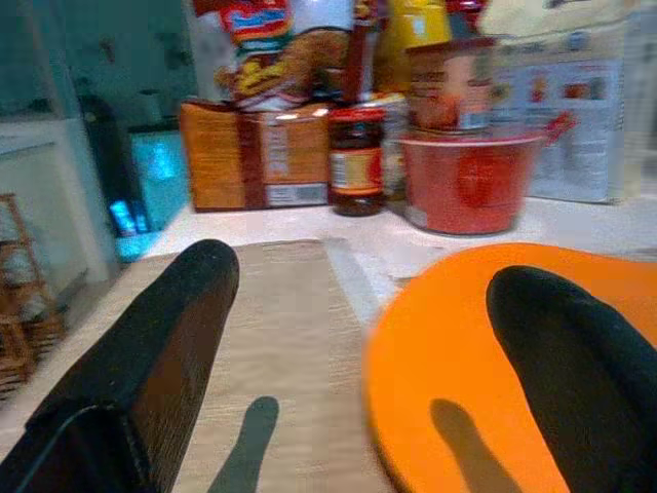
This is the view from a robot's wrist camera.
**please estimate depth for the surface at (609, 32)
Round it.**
13 inches.

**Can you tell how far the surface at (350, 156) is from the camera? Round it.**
15 inches.

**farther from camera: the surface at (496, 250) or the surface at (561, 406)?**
The surface at (496, 250).

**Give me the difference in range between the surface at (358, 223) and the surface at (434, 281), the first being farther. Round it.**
5 inches.

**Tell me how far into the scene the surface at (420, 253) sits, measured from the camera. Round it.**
12 inches.

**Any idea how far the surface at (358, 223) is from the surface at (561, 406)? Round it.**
12 inches.

